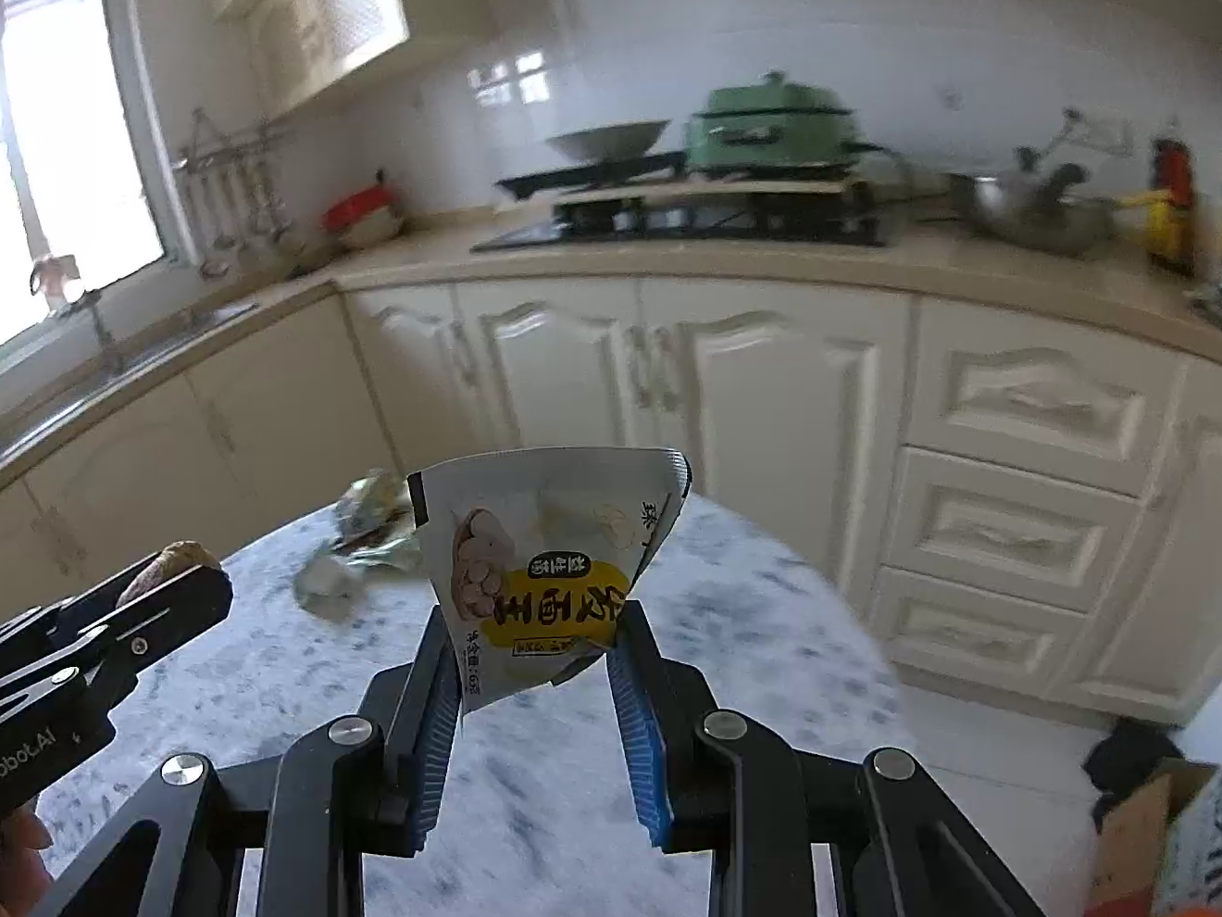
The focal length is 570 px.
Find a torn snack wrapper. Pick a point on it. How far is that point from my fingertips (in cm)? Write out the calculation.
Where the fingertips would meet: at (535, 629), depth: about 12.9 cm
Torn snack wrapper: at (535, 544), depth: about 10.2 cm
Forward = object depth - fingertip depth = 10.2 - 12.9 = -2.7 cm
Right of the fingertips: about 0.0 cm
Down from the fingertips: about -2.3 cm
Straight-line distance = sqrt(forward^2 + right^2 + down^2) = sqrt((-2.7)^2 + 0.0^2 + (-2.3)^2) = 3.5 cm
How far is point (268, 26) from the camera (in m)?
1.257
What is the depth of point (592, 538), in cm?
10.3
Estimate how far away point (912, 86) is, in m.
0.749
